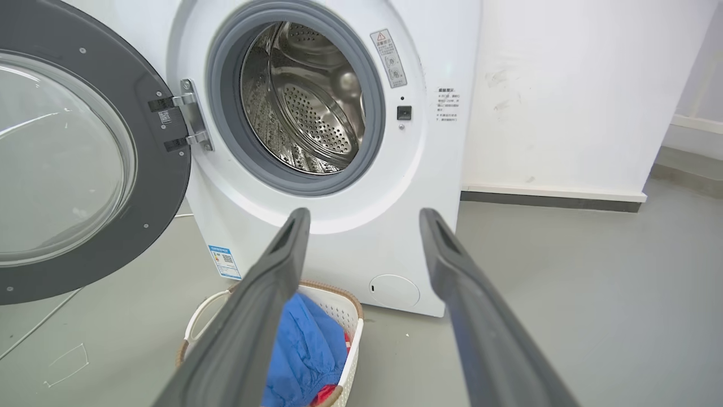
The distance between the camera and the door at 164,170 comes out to 51.3 centimeters.
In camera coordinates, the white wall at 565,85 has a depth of 82.3 centimeters.
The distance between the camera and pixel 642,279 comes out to 69.6 centimeters.
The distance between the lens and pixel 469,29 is 34.4 centimeters.
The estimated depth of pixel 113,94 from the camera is 42.7 centimeters.
